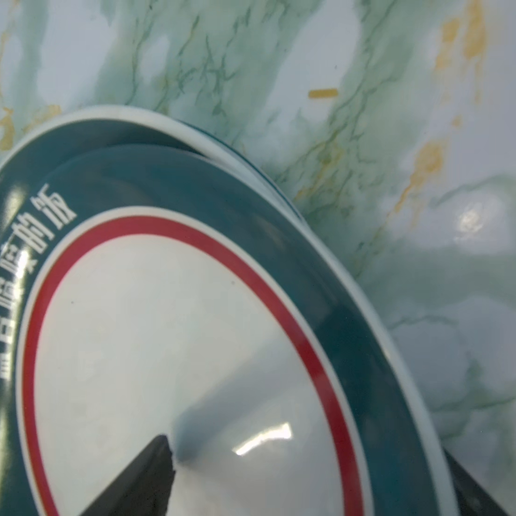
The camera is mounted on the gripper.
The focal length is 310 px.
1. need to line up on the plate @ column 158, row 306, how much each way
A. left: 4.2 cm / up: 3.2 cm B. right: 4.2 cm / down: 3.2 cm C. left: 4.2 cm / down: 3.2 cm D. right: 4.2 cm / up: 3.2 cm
A. left: 4.2 cm / up: 3.2 cm
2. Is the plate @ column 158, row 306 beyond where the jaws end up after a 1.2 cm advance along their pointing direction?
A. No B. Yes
B. Yes
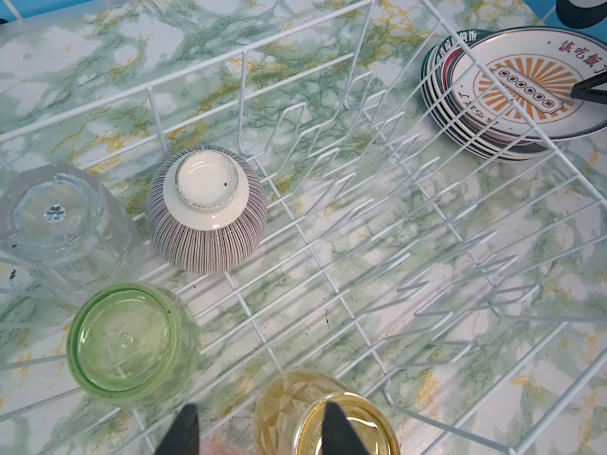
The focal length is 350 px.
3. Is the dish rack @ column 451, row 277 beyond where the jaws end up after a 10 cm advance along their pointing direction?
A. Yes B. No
A. Yes
